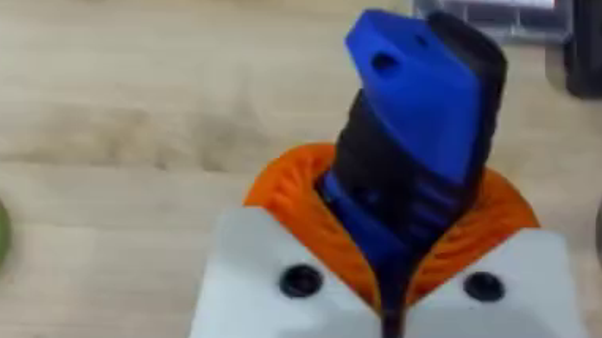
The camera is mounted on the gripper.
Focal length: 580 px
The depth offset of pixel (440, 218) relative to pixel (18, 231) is -32.3cm.
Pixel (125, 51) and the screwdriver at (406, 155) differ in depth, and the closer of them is the screwdriver at (406, 155).
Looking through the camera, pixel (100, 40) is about 47.8cm away.
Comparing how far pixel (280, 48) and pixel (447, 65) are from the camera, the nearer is pixel (447, 65).
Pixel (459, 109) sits 12.6cm from the camera.
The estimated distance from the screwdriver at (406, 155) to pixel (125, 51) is 39.0cm.
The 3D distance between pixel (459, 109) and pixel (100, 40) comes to 41.1cm.
